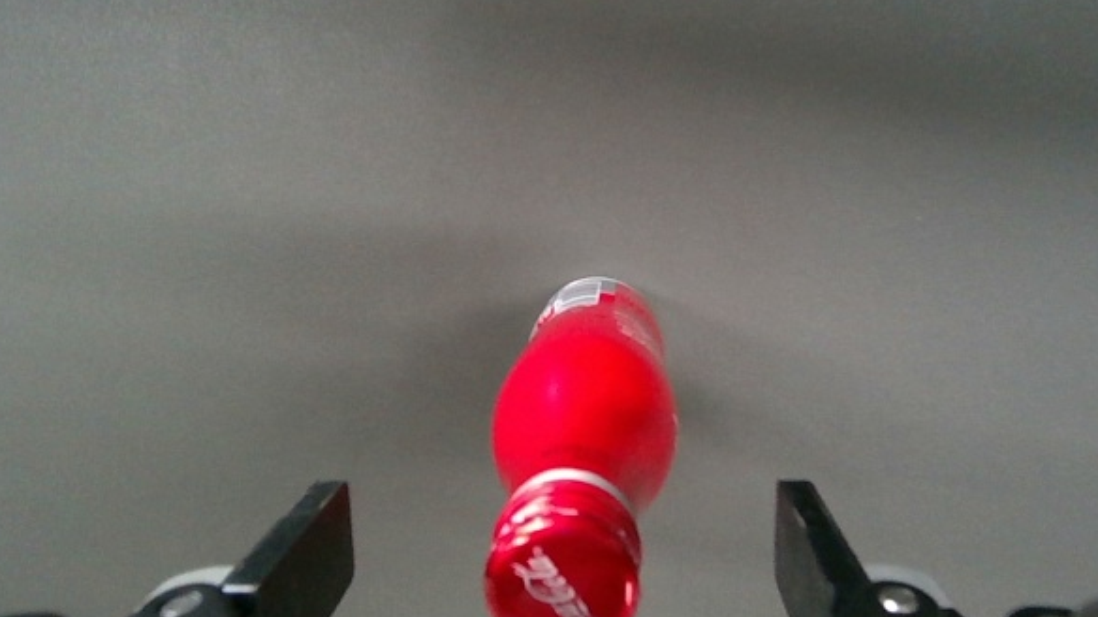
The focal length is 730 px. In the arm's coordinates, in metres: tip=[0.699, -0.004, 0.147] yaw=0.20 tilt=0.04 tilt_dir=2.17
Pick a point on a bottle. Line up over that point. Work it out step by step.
Bottle: at (585, 405)
Where the gripper would land: (555, 494)
Gap right in the picture ≈ 0.007 m
Gap up in the picture ≈ 0.013 m
Picture right, in the arm's axes = (cos(yaw), sin(yaw)) = (cos(0.20), sin(0.20)) = (0.980, 0.199)
Picture up, in the arm's axes = (-sin(yaw), cos(yaw)) = (-0.199, 0.980)
Move = gap right × picture right + gap up × picture up = 0.007 × (0.980, 0.199) + 0.013 × (-0.199, 0.980) = (0.004, 0.014) m
New position = tip + move = (0.699, -0.004) + (0.004, 0.014) = (0.703, 0.010) m
Length of the move = √(0.004² + 0.014²) = 0.015 m
Lined up to begin with (within 0.02 m)? 0.015 < 0.02, so yes
